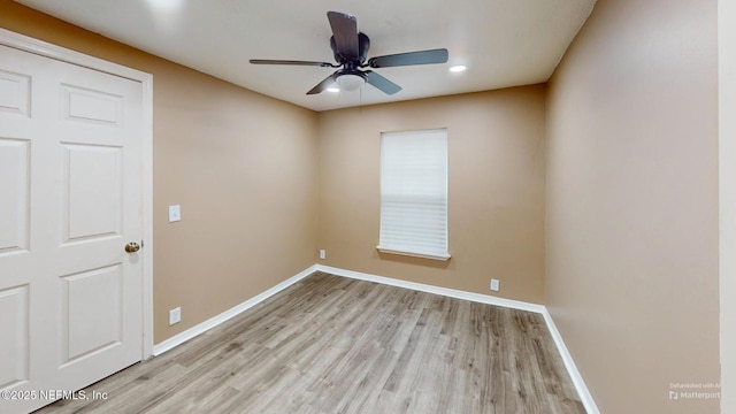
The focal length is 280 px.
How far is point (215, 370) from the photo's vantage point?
2092 mm

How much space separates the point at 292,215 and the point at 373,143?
1471mm

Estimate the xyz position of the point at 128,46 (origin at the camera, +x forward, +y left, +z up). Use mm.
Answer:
(2039, 1749, 1170)

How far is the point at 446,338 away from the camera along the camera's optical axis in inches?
100

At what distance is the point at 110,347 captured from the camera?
201 cm

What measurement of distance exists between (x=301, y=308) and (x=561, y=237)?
2.61 m

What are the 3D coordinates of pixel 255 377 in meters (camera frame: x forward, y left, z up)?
(2.03, 0.81, -1.24)

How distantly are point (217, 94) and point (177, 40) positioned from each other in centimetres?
72

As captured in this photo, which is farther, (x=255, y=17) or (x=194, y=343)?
(x=194, y=343)

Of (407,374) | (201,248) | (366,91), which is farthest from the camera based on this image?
(366,91)

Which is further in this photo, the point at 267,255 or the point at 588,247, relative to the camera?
the point at 267,255

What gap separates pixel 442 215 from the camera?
3479 mm

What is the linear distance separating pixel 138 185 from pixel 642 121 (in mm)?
3040

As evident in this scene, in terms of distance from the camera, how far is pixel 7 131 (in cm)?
156

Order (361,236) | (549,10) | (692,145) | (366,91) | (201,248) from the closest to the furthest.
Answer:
(692,145) < (549,10) < (201,248) < (366,91) < (361,236)

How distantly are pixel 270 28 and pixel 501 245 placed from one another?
2989mm

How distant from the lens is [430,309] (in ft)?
10.2

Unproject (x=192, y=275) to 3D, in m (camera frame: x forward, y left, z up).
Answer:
(2.53, 1.59, -0.62)

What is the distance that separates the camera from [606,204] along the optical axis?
4.92ft

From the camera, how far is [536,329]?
105 inches

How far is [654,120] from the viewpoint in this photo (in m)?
1.07

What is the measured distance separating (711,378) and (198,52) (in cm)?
318

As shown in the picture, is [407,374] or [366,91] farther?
[366,91]
